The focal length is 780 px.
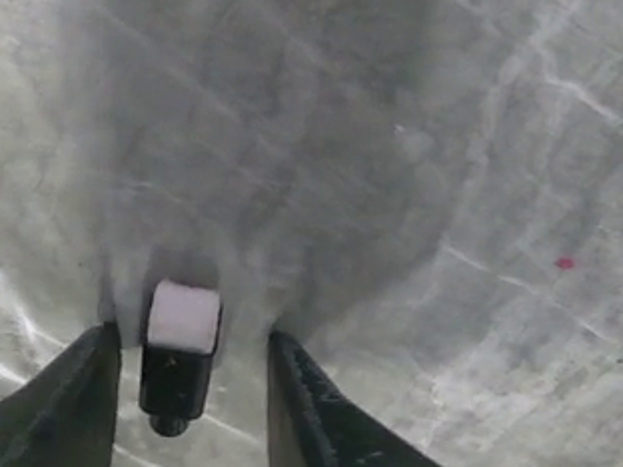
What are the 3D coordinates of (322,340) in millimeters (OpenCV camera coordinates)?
(2, 20, 148)

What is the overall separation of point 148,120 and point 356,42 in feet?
0.103

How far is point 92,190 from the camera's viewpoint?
0.121 meters

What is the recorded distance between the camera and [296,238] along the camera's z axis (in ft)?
0.419

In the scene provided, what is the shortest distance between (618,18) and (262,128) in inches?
1.83

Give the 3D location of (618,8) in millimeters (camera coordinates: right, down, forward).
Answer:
(36, -26, 97)

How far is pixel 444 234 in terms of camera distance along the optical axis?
0.413 feet

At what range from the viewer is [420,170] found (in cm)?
11.6

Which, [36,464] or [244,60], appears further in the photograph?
[244,60]

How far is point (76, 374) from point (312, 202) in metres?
0.044

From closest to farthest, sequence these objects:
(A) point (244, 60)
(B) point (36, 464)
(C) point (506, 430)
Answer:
(B) point (36, 464), (A) point (244, 60), (C) point (506, 430)

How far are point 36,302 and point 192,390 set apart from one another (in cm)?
3.4

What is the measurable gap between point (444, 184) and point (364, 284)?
0.084ft

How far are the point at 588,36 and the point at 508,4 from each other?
11 mm

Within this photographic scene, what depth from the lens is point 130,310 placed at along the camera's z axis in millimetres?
143

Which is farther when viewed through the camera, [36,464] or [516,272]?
[516,272]

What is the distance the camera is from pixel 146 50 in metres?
0.102

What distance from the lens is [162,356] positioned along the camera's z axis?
134mm

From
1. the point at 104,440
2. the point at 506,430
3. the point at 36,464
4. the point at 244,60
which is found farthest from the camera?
the point at 506,430

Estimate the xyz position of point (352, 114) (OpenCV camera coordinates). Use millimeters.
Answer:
(5, -16, 109)

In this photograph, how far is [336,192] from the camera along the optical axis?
120mm

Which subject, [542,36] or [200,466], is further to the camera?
[200,466]

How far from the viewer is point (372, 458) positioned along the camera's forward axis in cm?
8.8
